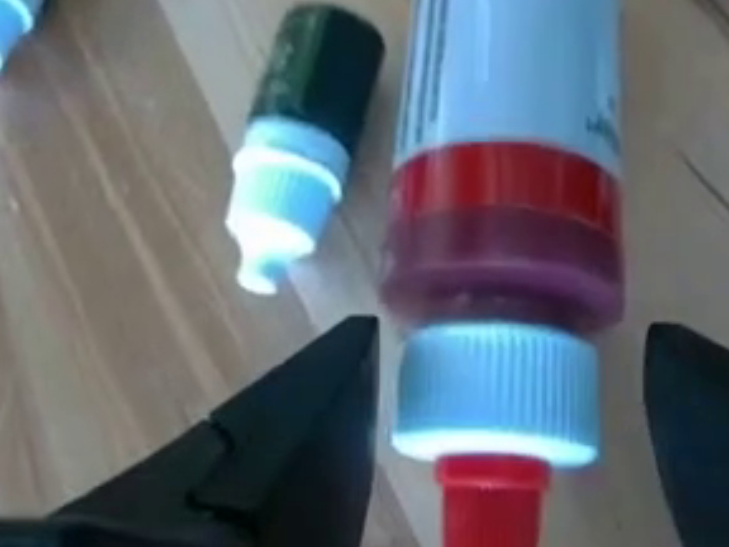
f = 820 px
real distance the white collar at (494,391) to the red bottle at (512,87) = 4 centimeters
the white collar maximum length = 2 centimeters
